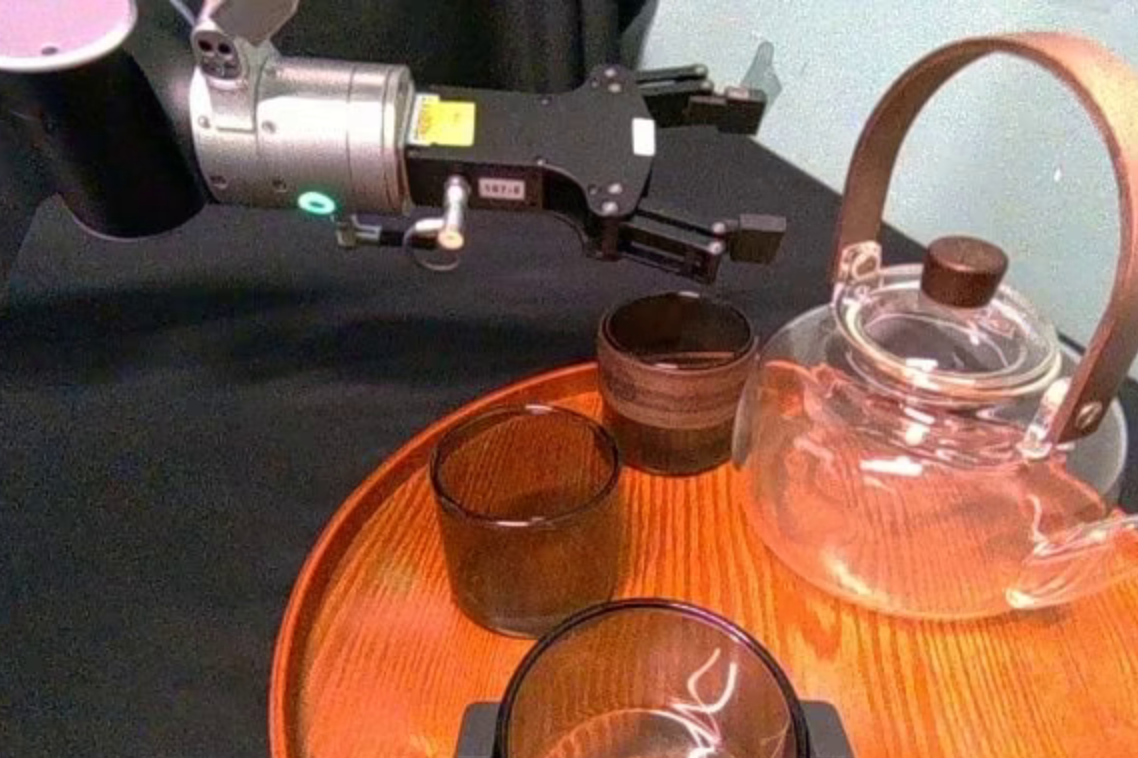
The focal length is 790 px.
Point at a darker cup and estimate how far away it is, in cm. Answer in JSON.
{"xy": [523, 475], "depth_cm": 31.8}
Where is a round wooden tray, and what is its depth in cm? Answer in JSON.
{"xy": [1083, 735], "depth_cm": 25.9}
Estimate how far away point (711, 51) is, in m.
0.788
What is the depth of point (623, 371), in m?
0.334
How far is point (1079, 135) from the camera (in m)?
0.436
